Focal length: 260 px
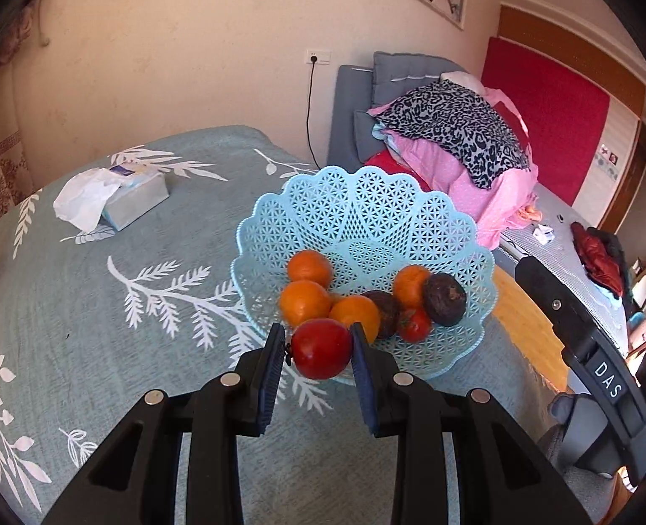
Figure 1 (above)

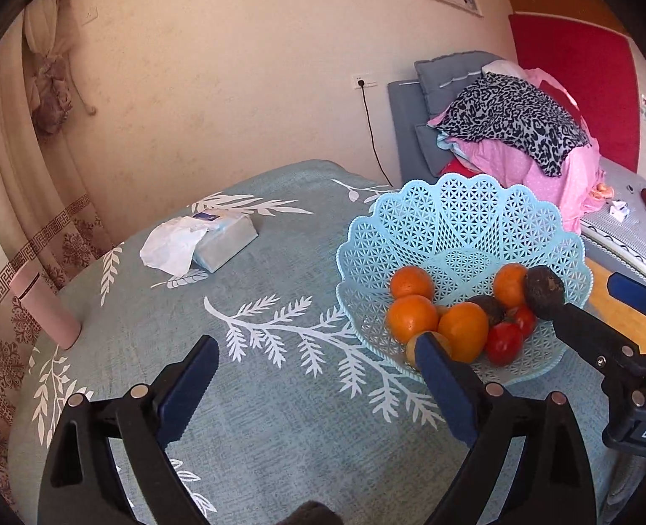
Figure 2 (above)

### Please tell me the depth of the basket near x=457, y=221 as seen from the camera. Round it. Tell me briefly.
Close to 10 inches.

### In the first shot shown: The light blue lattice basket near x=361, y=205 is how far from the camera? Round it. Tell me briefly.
It's 11 inches away.

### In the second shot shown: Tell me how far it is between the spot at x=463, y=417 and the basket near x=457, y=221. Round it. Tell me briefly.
Close to 9 inches.

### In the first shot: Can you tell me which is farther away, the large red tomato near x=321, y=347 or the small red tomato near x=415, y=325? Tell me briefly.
the small red tomato

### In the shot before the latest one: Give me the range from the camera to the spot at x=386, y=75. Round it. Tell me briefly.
Close to 48 inches.

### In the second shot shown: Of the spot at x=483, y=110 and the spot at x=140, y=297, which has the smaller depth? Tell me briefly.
The spot at x=140, y=297 is closer.

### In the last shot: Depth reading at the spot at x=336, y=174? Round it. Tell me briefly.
19 inches or so.

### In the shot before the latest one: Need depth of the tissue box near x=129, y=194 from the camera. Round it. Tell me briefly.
Maybe 10 inches.

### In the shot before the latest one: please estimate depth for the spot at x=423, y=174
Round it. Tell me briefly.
It's 48 inches away.

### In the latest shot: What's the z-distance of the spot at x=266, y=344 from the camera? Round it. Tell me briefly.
The depth is 9 inches.

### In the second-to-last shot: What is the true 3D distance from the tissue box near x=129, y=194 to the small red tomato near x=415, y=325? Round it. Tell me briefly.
13 inches or so.

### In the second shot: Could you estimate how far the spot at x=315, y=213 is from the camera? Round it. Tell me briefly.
Roughly 15 inches from the viewpoint.

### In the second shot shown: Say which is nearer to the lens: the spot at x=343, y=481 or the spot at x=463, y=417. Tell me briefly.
Closer: the spot at x=463, y=417

